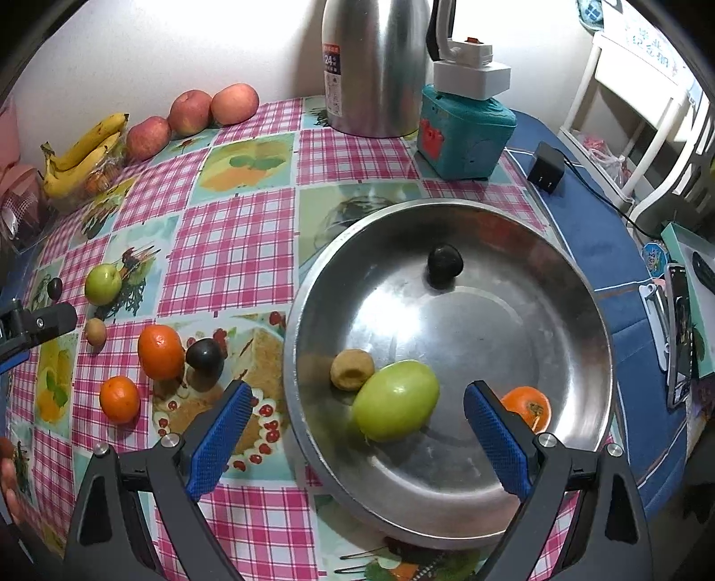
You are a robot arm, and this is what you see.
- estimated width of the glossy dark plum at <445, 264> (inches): 1
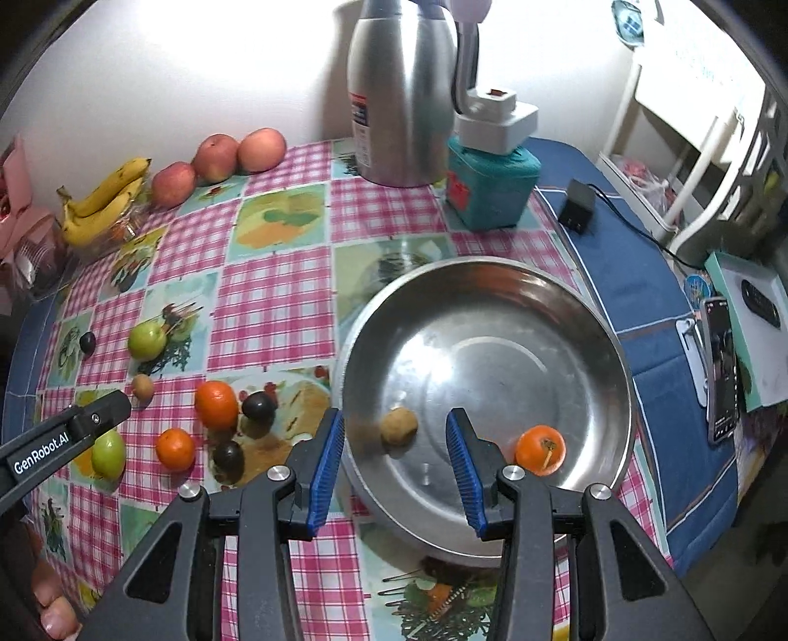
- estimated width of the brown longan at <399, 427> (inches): 1
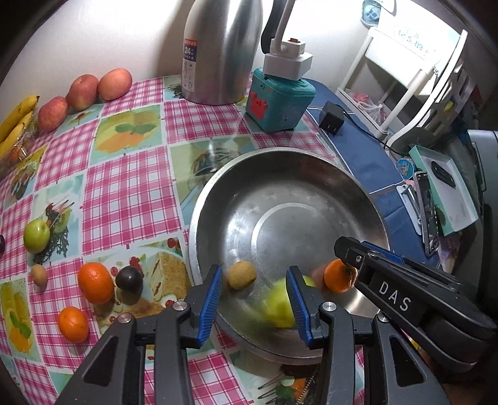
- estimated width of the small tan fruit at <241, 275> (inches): 1
